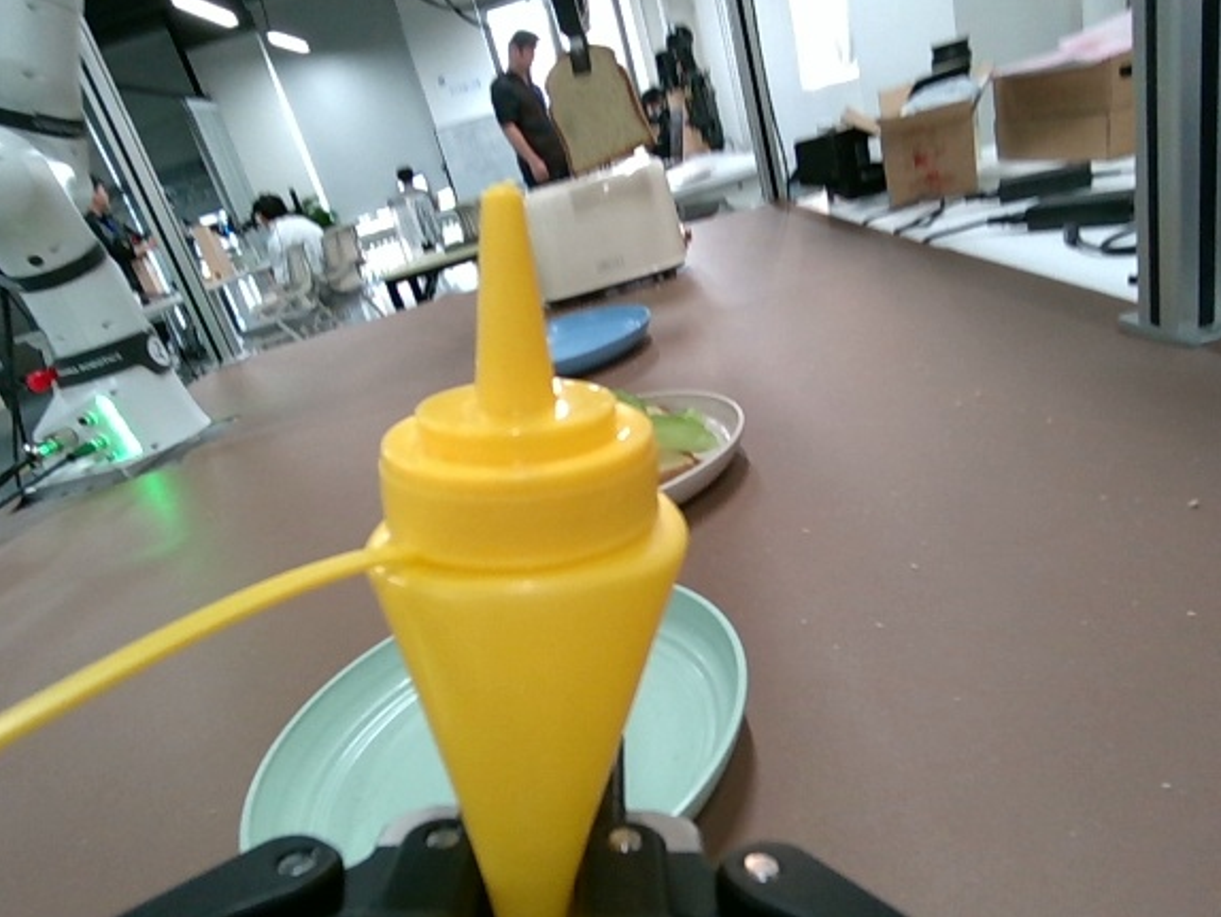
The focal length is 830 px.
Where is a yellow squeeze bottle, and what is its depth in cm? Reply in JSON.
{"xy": [530, 524], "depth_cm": 10.2}
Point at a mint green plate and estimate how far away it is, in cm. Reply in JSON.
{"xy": [349, 764], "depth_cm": 34.4}
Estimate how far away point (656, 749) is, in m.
0.30
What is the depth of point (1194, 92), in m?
0.47
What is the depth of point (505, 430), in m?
0.10
